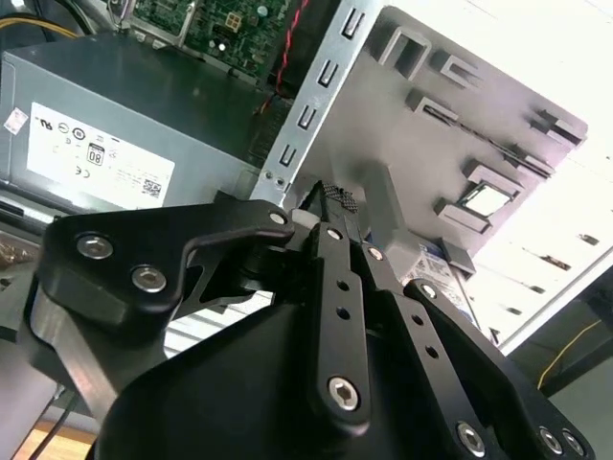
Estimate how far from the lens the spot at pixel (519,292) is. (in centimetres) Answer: 45.7 cm
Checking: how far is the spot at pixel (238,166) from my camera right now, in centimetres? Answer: 21.0 cm
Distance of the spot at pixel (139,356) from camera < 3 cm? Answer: no
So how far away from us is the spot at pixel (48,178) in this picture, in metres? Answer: 0.219 m
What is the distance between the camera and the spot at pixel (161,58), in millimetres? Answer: 275 mm
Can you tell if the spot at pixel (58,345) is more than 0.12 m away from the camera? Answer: no
